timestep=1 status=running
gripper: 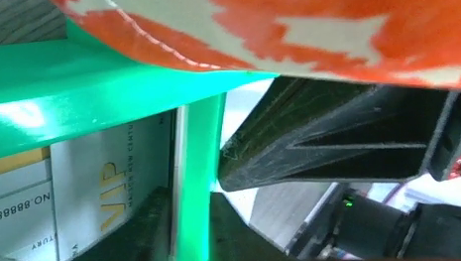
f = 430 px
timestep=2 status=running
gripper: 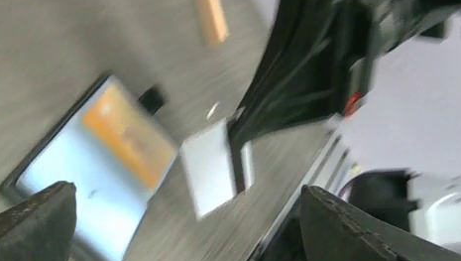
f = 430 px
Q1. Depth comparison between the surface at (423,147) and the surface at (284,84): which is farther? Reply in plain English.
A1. The surface at (423,147), it's more distant.

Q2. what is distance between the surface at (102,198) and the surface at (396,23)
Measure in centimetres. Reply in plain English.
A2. My estimate is 24.5 cm.

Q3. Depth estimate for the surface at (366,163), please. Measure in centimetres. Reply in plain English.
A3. I'd estimate 79.6 cm.

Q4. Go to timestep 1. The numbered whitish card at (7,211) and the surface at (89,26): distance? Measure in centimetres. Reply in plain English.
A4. Just about 7.7 cm.

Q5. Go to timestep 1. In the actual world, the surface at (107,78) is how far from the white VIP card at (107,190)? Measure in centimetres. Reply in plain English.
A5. Estimated: 8.3 cm.

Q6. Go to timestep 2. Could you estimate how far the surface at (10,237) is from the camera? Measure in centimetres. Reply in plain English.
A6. I'd say 9.2 cm.

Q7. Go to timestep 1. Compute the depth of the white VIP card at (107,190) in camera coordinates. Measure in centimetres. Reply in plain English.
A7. The white VIP card at (107,190) sits about 15.5 cm away.

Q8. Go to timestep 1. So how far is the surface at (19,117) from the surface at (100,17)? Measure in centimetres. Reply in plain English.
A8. Roughly 2.2 cm in a straight line.

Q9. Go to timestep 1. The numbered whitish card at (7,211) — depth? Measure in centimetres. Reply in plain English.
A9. About 12.2 cm.

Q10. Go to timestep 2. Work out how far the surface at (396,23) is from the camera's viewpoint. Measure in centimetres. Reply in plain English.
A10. Somewhere near 30.4 cm.

